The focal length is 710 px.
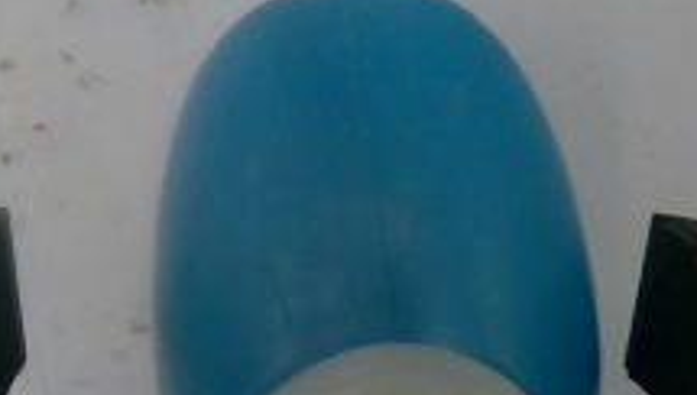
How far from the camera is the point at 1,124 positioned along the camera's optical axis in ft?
0.74

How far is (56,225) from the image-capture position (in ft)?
0.77

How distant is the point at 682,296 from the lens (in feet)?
0.30

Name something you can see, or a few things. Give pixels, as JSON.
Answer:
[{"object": "bottle", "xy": [377, 228]}]

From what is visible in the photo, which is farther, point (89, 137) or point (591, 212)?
point (591, 212)

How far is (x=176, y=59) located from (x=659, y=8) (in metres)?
0.15

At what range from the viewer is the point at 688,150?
0.25 m

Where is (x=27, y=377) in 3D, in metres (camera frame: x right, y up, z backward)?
(-0.120, -0.068, -0.250)

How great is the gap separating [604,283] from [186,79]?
0.531 feet

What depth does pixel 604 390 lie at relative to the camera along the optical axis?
0.27 m

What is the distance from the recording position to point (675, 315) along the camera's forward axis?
0.09m

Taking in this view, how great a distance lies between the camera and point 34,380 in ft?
0.82

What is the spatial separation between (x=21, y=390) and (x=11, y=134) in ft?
0.32

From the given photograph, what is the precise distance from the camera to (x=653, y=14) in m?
0.24

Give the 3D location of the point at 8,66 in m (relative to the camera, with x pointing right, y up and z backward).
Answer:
(-0.113, 0.044, -0.221)
